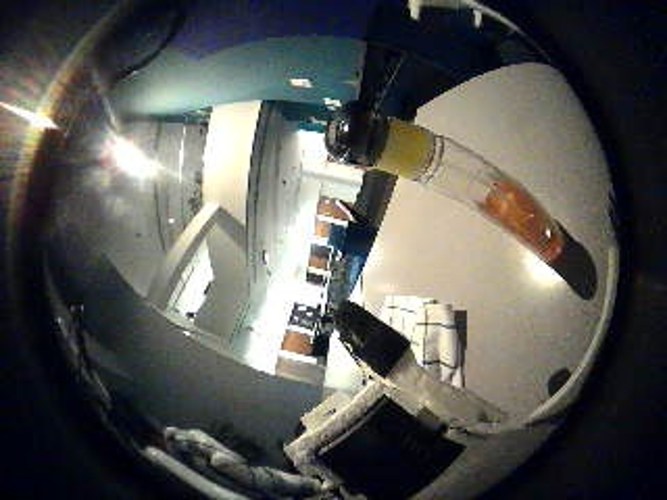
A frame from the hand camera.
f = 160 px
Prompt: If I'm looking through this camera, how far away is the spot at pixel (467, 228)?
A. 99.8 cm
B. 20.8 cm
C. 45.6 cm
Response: B

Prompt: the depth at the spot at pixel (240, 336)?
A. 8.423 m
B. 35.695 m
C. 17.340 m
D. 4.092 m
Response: D

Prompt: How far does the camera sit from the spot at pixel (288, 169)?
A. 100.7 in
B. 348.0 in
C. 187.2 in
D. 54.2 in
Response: C

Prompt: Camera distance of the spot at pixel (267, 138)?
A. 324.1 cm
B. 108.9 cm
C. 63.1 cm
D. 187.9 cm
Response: A

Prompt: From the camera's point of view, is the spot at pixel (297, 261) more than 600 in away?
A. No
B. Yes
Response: A

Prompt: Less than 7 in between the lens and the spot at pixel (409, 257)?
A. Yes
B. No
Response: B

